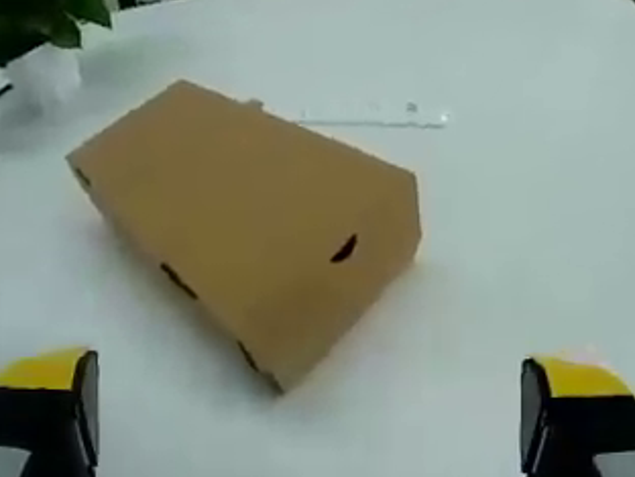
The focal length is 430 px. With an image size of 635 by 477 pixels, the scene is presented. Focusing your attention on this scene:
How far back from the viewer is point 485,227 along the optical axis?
0.369 metres

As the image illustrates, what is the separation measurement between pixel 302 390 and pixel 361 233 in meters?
0.119

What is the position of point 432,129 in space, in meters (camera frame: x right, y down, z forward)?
(0.128, -0.117, 0.451)

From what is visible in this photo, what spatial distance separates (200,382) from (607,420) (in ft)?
0.867

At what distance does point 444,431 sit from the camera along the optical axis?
26.4 centimetres

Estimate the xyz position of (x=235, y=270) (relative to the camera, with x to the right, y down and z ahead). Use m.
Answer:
(-0.045, 0.018, 0.237)

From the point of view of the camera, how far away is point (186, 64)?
1.791 ft

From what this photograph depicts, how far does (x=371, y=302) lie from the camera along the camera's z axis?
298 millimetres

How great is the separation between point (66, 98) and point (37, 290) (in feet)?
1.053

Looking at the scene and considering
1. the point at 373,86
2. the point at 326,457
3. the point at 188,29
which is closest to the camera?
the point at 326,457

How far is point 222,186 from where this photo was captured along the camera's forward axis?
0.906 ft

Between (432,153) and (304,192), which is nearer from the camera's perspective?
(304,192)

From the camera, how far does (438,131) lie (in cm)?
44.9

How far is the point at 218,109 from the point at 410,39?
1.271 feet

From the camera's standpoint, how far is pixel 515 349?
29.7 cm

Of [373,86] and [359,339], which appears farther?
[373,86]

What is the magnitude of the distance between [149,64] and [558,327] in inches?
23.52

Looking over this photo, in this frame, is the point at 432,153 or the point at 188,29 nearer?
the point at 432,153

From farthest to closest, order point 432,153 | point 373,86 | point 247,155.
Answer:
point 373,86 → point 432,153 → point 247,155

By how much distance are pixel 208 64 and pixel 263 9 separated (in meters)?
0.205

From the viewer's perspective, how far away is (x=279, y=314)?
23.1 centimetres

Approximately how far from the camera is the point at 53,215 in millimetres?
376

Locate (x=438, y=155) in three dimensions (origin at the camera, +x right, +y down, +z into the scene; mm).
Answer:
(125, -82, 425)
